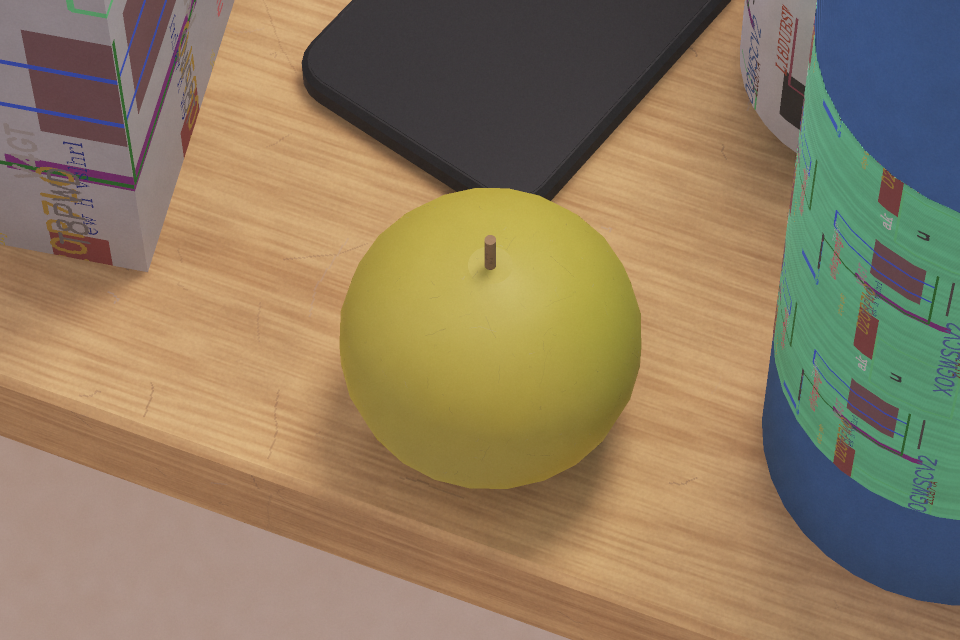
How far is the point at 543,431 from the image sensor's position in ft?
2.487

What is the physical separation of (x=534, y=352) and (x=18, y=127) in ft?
0.425

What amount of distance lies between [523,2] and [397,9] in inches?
1.21

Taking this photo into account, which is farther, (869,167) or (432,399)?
(432,399)

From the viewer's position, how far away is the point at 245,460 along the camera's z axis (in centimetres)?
80.2

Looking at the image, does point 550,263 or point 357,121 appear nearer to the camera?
point 550,263

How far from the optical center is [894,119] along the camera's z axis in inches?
25.31

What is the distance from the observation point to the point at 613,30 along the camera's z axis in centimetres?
85.4

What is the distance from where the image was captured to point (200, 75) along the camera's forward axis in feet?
2.770

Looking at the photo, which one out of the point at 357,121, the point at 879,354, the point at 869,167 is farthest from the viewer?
the point at 357,121

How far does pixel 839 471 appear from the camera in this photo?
2.480 feet

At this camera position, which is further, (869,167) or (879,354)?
(879,354)

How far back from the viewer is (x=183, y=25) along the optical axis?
0.815 meters

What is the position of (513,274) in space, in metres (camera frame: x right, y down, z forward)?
(0.007, -0.010, 0.755)

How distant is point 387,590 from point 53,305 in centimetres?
81.0

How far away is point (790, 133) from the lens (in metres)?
0.833

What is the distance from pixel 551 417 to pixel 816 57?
122mm

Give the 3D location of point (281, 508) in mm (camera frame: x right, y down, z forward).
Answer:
(-46, 43, 811)

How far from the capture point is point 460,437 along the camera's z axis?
75.7 cm

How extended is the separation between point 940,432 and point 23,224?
0.753ft

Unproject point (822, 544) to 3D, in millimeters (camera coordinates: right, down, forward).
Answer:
(77, 50, 787)

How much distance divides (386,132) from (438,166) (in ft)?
0.052

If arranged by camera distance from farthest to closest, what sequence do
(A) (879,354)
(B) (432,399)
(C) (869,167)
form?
(B) (432,399) → (A) (879,354) → (C) (869,167)
